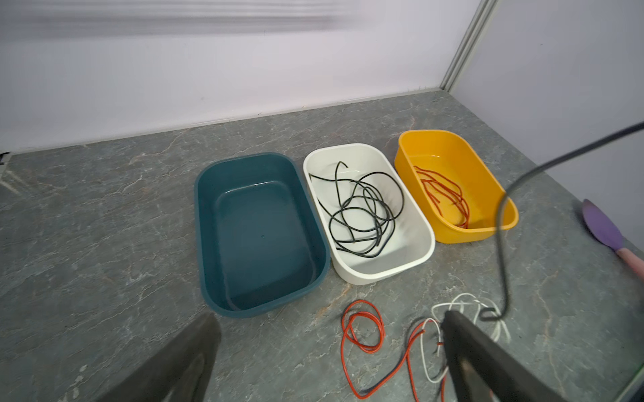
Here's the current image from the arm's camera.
fingertips to the blue bin located at (x=262, y=246) ... 30 cm
the white bin located at (x=408, y=250) forward separation from the fingertips along the gripper's pointing direction ... 25 cm
left or right from the fingertips to the white bin located at (x=408, y=250) ... right
